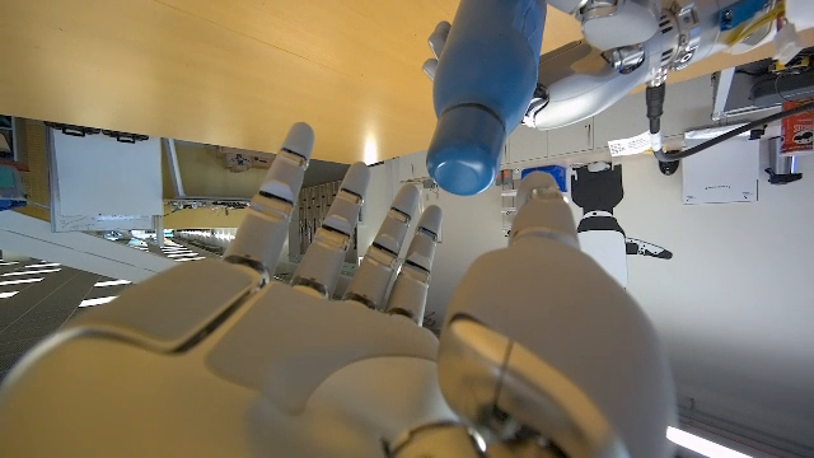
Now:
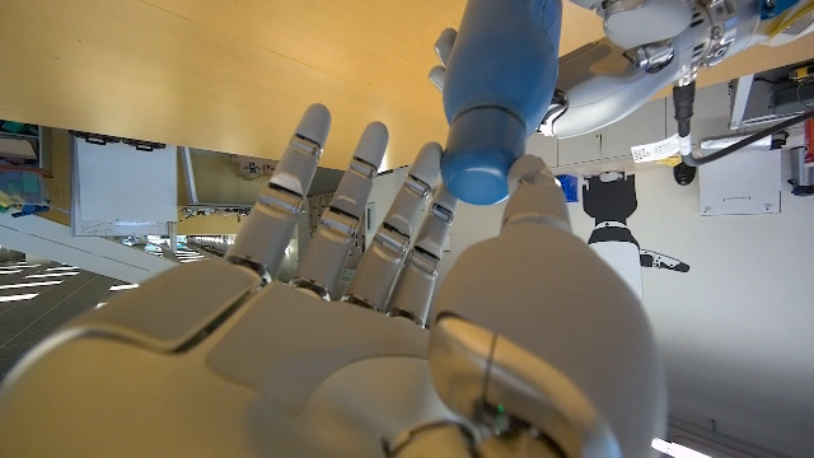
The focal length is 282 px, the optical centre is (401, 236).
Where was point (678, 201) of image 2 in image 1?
[663, 190]
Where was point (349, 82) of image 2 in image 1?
[341, 73]
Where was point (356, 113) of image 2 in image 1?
[348, 105]
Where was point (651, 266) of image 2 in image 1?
[636, 254]
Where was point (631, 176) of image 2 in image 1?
[618, 166]
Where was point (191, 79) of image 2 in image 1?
[178, 70]
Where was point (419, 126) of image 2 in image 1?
[410, 117]
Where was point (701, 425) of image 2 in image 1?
[680, 404]
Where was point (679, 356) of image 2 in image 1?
[661, 340]
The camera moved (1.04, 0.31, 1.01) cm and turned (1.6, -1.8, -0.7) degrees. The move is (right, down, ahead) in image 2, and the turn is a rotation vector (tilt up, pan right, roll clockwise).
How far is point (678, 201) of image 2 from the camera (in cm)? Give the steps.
Same point in image 1: (663, 190)
Lens distortion: small
With the camera's turn undone = (663, 190) rotated by (-1.6, 1.8, 0.7) degrees = (679, 200)
Disparity in x = 679 - 678 = 1 px, too small to triangulate
Depth ≈ 360.1 cm
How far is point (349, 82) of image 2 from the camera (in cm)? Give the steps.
Same point in image 1: (341, 73)
Lens distortion: small, but non-square pixels can throw off triangulation
Depth ≈ 90.4 cm
